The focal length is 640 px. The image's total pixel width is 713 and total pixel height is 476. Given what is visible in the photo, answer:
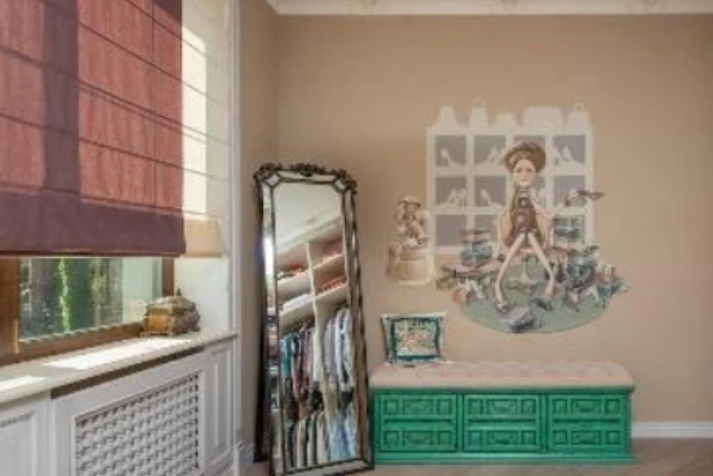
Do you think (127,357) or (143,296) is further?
(143,296)

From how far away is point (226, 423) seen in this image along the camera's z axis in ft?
10.4

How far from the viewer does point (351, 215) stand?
3.55 metres

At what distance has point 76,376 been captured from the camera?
2.02 metres

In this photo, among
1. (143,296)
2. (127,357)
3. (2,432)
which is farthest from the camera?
(143,296)

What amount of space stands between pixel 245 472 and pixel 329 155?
1.78 meters

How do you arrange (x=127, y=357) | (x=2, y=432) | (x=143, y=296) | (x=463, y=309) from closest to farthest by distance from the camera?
(x=2, y=432), (x=127, y=357), (x=143, y=296), (x=463, y=309)

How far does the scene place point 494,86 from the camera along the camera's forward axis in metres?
3.68

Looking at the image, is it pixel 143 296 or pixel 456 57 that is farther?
pixel 456 57

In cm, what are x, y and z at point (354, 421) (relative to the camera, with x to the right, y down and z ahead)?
(1, 95, 332)

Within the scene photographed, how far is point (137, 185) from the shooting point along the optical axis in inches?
97.4

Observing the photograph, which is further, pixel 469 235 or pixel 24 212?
pixel 469 235

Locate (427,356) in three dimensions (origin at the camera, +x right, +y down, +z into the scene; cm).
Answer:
(42, 68, 364)

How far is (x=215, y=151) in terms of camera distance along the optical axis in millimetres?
3178

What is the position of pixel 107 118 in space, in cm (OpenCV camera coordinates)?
(-78, -39, 231)

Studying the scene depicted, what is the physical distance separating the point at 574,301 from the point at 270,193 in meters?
1.79

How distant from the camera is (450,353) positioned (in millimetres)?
3686

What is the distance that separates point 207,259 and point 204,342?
0.49 meters

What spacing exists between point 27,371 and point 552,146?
109 inches

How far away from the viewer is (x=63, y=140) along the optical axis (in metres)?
2.08

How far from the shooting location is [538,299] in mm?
3600

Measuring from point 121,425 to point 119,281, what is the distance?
2.35 ft

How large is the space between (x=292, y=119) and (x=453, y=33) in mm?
1071
